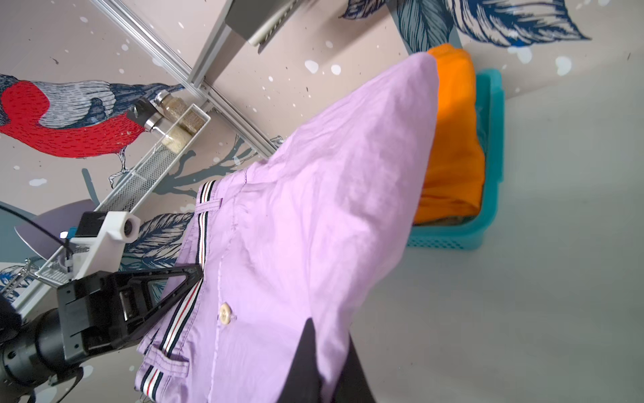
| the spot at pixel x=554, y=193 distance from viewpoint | 28.9 centimetres |
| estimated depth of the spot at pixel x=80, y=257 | 25.8 centimetres |
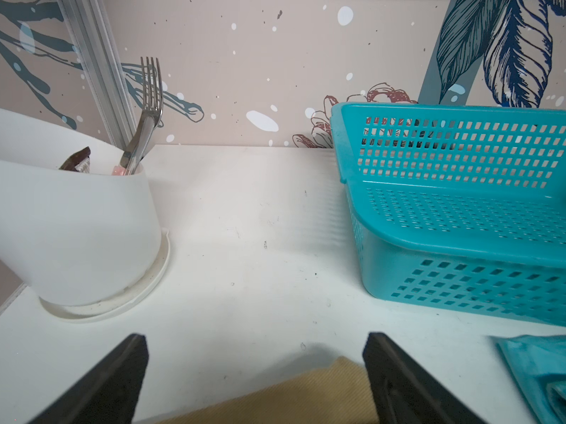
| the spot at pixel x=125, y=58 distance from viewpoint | 38.5 centimetres |
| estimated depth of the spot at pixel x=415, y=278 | 19.3 centimetres |
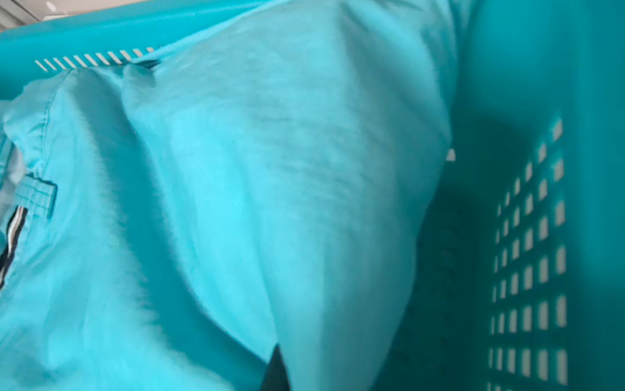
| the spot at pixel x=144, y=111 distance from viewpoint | 16.9 centimetres |
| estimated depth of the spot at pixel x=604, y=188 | 9.2 centimetres |
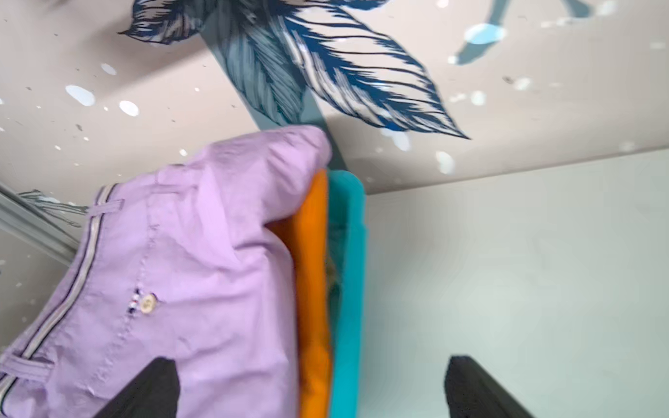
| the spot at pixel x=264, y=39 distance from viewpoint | 31.9 centimetres |
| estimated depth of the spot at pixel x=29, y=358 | 26.9 centimetres |
